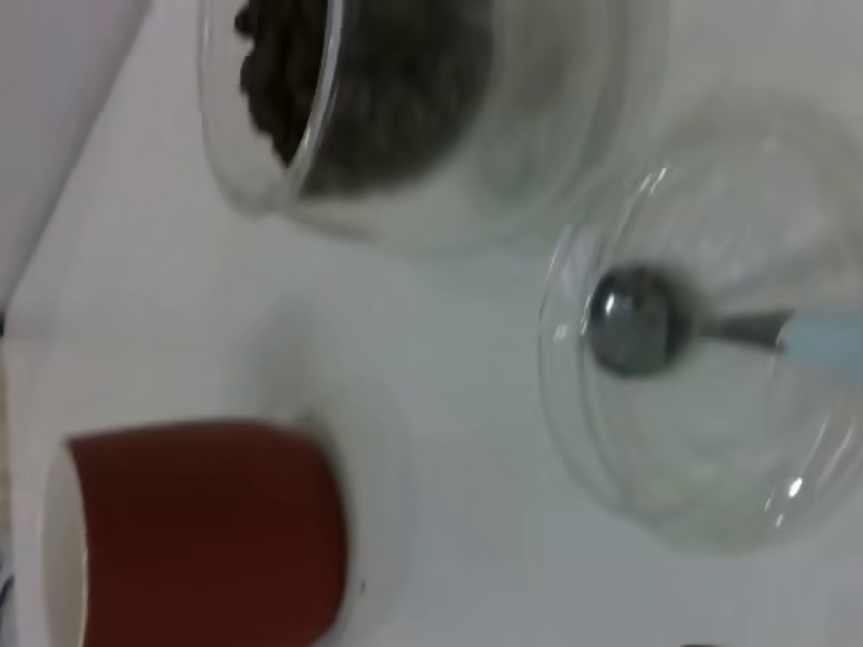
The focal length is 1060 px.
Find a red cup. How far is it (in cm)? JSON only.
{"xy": [197, 542], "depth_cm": 34.6}
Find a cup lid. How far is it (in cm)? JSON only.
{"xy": [723, 447], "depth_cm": 23.1}
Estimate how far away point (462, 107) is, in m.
0.236
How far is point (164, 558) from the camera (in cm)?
33.9
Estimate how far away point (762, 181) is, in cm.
22.2
